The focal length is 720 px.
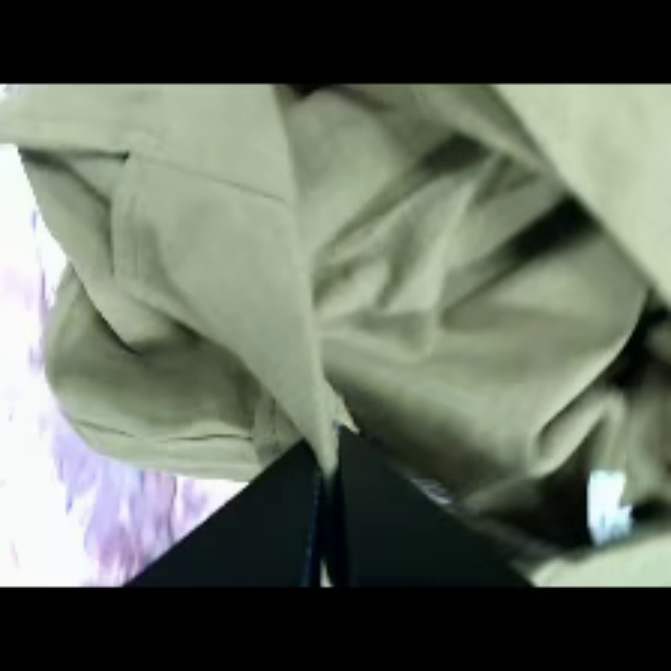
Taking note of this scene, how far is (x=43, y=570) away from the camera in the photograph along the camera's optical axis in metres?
0.296

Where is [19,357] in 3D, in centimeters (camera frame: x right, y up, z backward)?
(-10.8, -0.4, -26.5)

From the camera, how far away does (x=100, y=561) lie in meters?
0.297

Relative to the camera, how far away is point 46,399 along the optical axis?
0.892ft

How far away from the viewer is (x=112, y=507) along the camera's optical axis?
0.947 feet

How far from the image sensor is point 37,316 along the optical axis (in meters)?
0.260

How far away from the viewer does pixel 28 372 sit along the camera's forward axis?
10.53 inches

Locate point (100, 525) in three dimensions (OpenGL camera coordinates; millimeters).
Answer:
(-86, -73, -291)

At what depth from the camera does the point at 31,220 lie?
0.812 feet

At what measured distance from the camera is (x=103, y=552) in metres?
0.296

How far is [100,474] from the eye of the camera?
0.930 feet

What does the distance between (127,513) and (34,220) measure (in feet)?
0.396

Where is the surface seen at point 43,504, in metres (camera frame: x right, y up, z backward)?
(-0.107, -0.063, -0.287)
